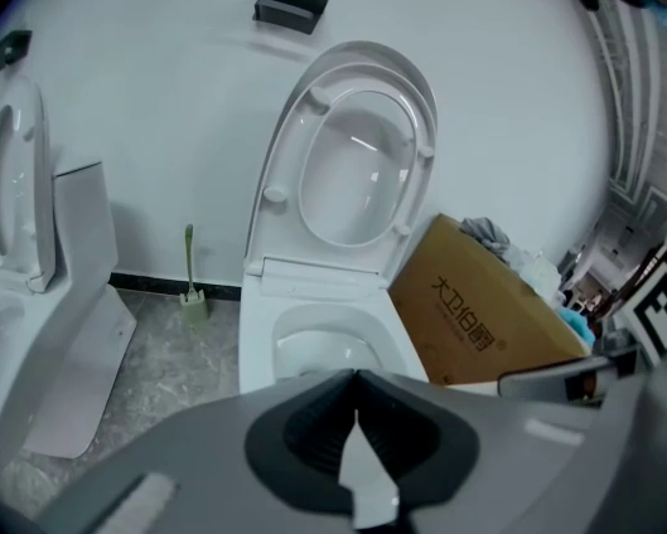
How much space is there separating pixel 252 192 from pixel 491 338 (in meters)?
0.914

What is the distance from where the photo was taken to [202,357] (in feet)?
1.949

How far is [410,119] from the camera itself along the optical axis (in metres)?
0.314

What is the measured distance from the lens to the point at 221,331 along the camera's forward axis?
699 millimetres

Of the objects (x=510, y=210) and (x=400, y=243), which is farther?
(x=510, y=210)

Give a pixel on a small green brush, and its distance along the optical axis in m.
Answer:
(192, 287), 0.675 m

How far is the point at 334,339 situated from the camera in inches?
20.27

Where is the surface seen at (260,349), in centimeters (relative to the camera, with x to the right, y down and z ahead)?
(-12.3, 13.5, 29.1)

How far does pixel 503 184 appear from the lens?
71.9cm

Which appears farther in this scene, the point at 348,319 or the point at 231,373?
the point at 231,373

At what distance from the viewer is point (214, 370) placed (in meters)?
0.572

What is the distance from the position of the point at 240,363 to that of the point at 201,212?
0.552 m

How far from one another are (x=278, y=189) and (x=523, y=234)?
1.579m

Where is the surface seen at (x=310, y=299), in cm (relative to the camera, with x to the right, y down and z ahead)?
(-5.1, 7.1, 41.7)

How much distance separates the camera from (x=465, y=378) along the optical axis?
0.523 meters

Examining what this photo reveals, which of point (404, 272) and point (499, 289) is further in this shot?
point (404, 272)

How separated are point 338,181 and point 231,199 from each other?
387 millimetres

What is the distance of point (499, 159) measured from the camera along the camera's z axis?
635 mm
